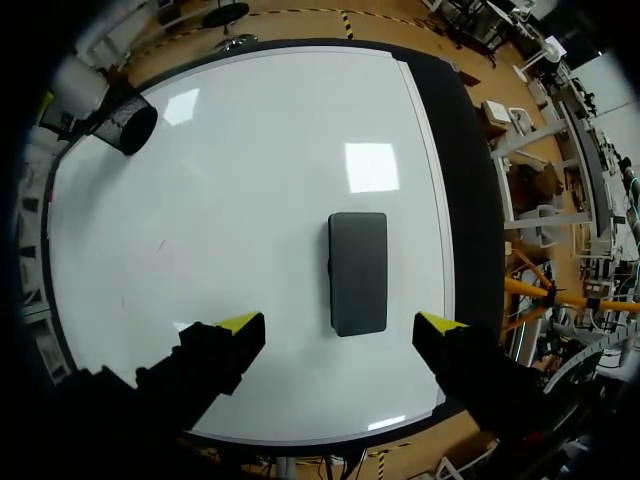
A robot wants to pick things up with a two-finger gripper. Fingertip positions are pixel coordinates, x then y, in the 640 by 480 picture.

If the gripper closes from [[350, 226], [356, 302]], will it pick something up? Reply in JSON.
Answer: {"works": false, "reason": "too_narrow"}

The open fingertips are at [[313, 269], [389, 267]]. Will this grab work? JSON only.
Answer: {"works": true}

